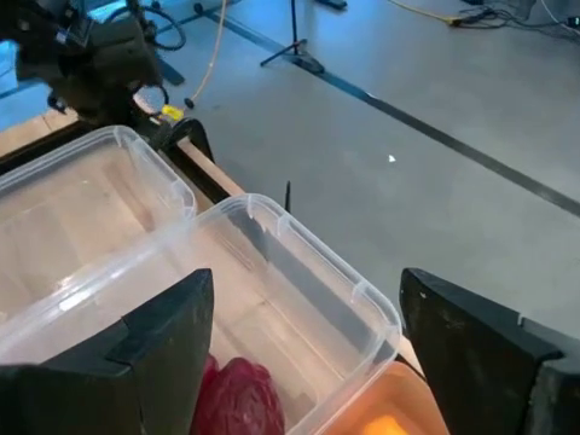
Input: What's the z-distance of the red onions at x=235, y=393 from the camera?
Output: Close to 0.32 m.
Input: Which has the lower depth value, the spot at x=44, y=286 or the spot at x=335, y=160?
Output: Should be the spot at x=44, y=286.
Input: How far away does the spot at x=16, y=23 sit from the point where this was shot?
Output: Looks like 0.37 m.
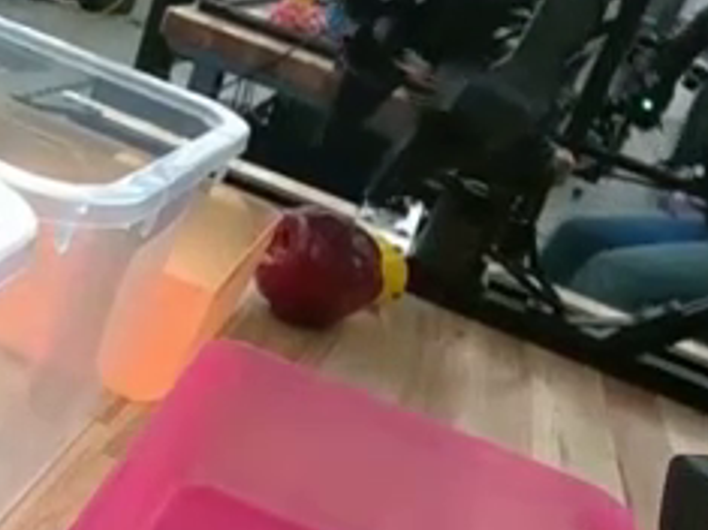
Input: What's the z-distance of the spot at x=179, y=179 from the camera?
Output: Close to 0.30 m.
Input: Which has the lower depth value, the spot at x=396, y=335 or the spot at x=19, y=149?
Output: Should be the spot at x=19, y=149.
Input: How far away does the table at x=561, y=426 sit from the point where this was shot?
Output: Looks like 0.64 m.
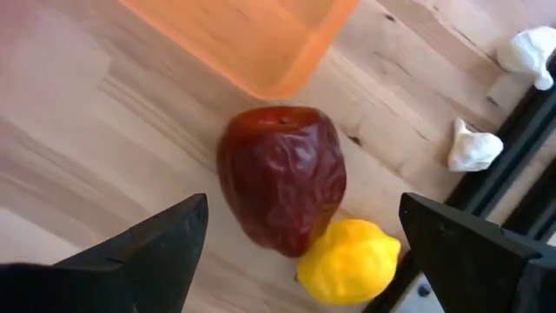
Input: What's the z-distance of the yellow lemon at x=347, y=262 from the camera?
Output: Close to 0.18 m.
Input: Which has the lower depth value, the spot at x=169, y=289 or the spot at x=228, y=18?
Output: Should be the spot at x=169, y=289.
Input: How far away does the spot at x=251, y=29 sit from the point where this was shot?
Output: Looks like 0.19 m.
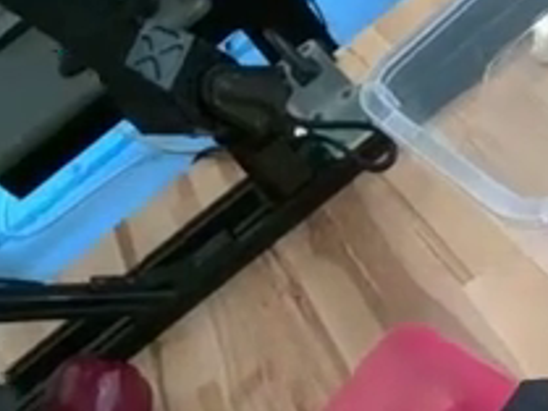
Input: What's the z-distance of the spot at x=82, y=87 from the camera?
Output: Close to 0.97 m.
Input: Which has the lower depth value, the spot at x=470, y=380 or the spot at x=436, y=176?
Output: Should be the spot at x=470, y=380.
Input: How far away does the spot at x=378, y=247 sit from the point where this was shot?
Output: Looks like 0.62 m.
